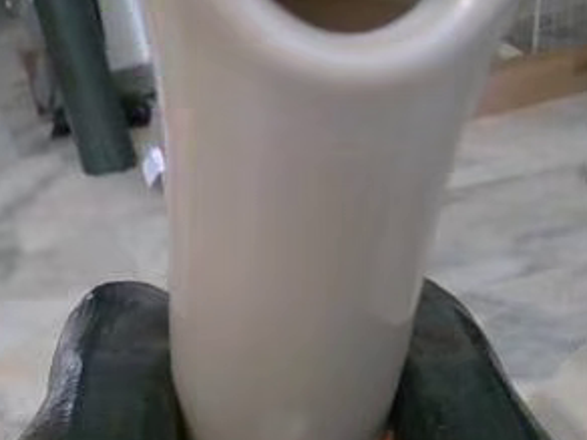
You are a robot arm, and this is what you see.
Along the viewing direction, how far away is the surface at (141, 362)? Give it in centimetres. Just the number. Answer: 7.2
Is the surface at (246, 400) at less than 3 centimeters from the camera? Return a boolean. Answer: false
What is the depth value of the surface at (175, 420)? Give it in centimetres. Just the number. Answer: 7.0
